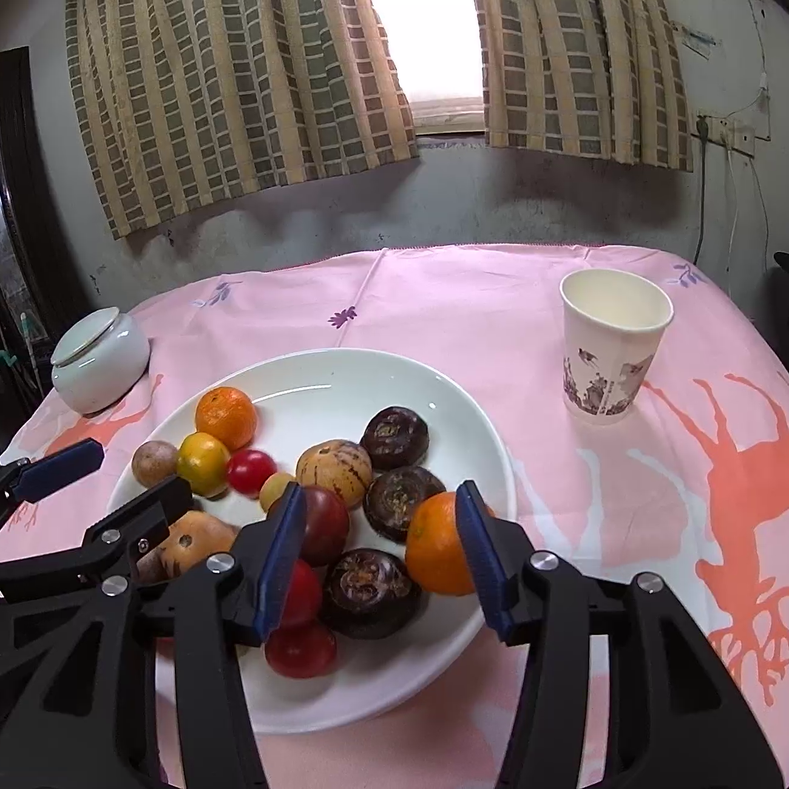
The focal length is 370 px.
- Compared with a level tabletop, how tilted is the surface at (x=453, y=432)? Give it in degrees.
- 38°.
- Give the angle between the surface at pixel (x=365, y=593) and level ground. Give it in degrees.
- 3°.
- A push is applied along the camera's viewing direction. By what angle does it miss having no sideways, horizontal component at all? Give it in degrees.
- 46°.
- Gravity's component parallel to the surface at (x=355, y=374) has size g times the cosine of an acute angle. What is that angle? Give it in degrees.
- 60°.
